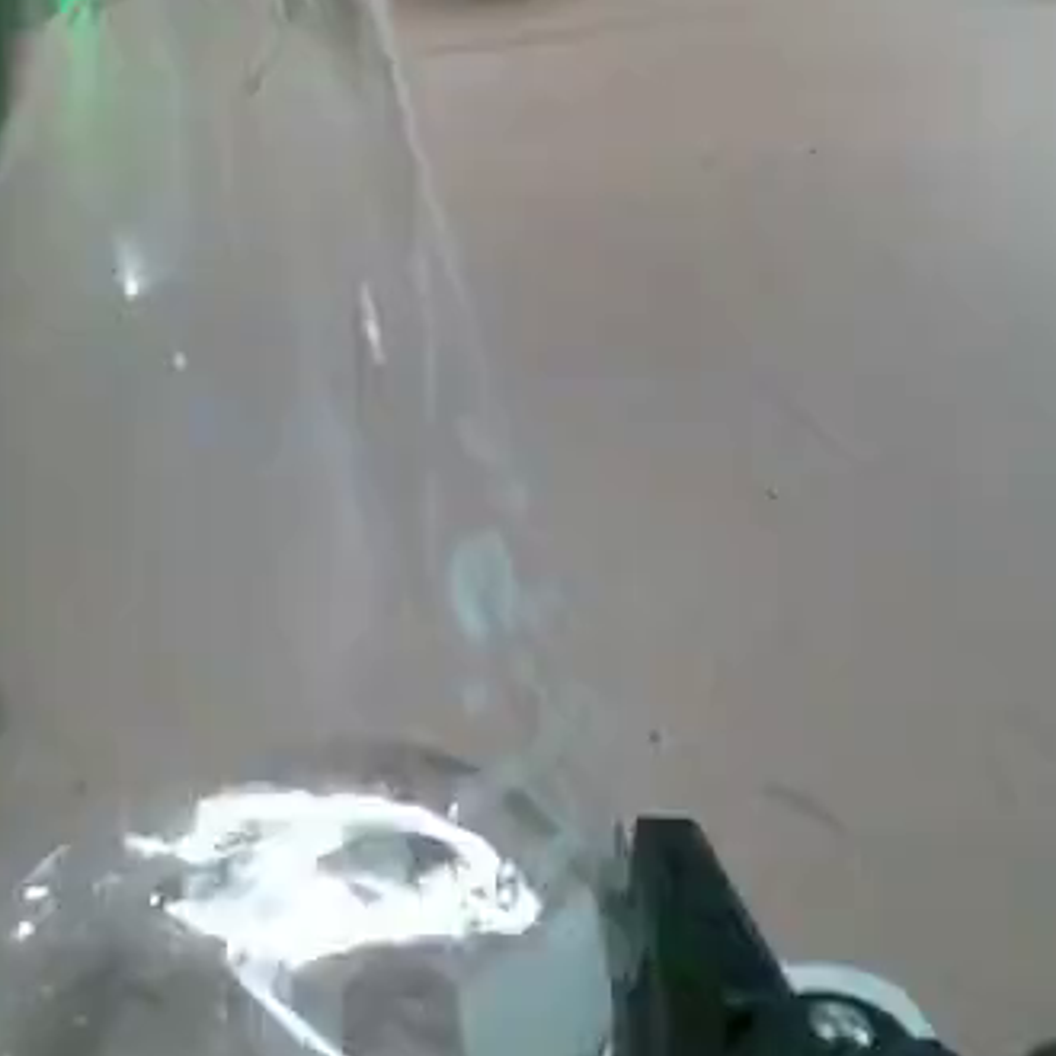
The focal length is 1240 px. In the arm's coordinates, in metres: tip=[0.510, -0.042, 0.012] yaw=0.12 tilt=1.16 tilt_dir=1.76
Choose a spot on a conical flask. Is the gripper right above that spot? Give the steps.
Conical flask: pixel (248, 852)
Spot straight below the gripper: (281, 843)
Offset right in the image: about -0.004 m
Offset up in the image: about -0.001 m
Image right, in the arm's axes = (cos(yaw), sin(yaw)) = (cos(0.12), sin(0.12)) = (0.993, 0.120)
Image up, in the arm's axes = (-sin(yaw), cos(yaw)) = (-0.120, 0.993)
Move = offset right * image right + offset up * image up = -0.004 * (0.993, 0.120) + (-0.001) * (-0.120, 0.993) = (-0.004, -0.001) m
New position = tip + move = (0.510, -0.042) + (-0.004, -0.001) = (0.506, -0.043) m
Length of the move = sqrt((-0.004)^2 + (-0.001)^2) = 0.004 m
Lined up (within 0.02 m)? 0.004 < 0.02, so yes
